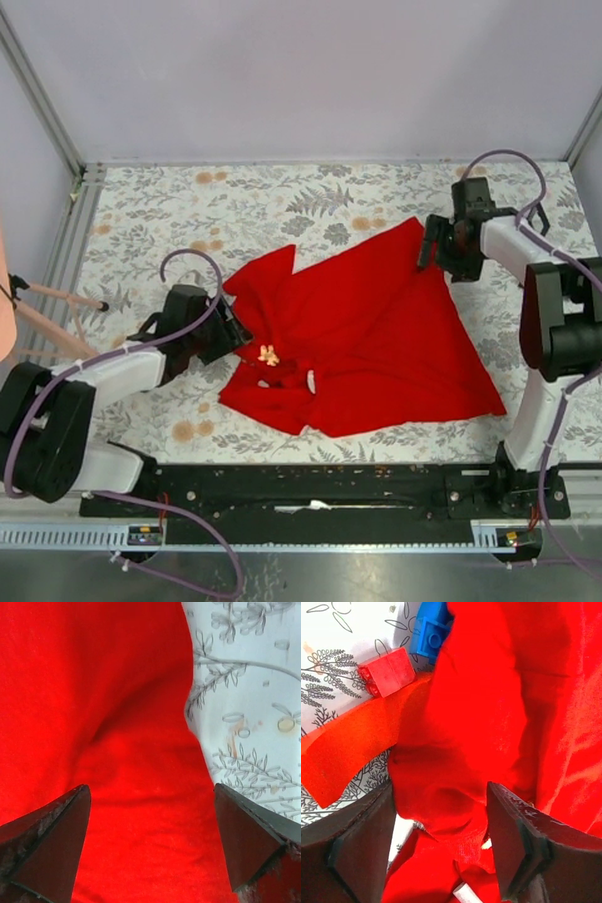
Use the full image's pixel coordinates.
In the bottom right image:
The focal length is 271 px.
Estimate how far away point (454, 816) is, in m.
0.14
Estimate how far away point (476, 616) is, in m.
0.13
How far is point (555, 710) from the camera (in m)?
0.14
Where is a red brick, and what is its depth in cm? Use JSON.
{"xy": [386, 671], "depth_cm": 11.9}
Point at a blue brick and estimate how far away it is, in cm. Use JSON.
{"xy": [429, 630], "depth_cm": 12.2}
